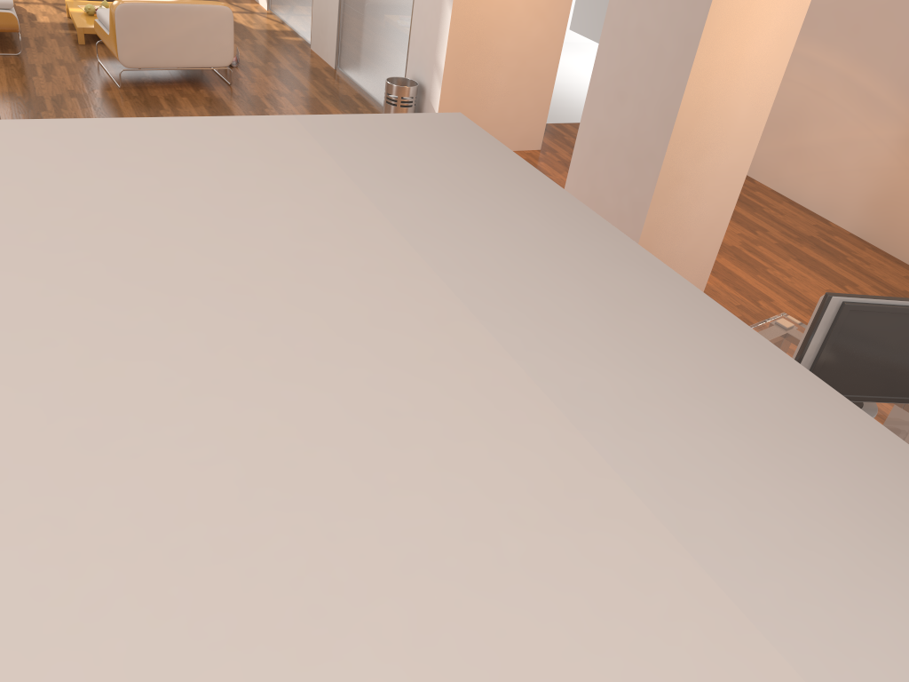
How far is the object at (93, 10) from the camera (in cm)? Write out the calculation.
Edge pixels: (82, 8), (108, 7)
Real size ≈ 23.7 cm
Size in pixels = √((108 - 82)² + (8 - 7)²) = 26 px
Focal length ≈ 790 px
Distance from the camera = focal length · real size / size in pixels = 790 · 23.7 / 26 = 720.1 cm
